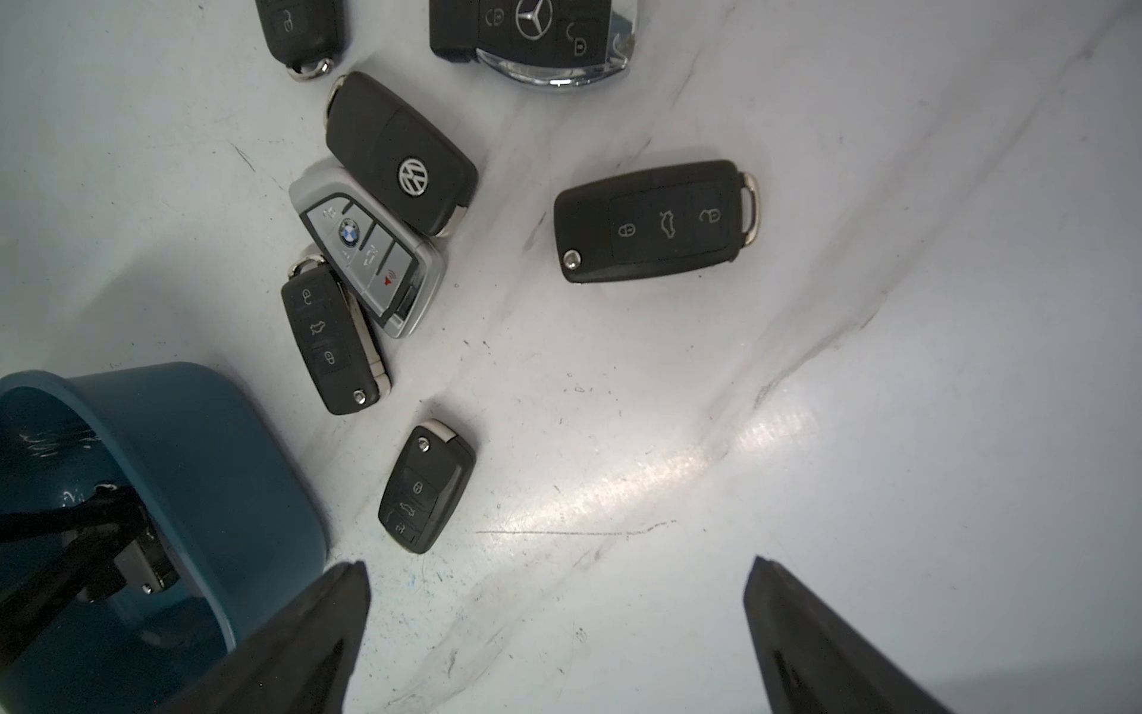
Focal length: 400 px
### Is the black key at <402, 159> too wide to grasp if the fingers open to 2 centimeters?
Yes

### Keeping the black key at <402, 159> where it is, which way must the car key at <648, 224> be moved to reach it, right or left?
Left

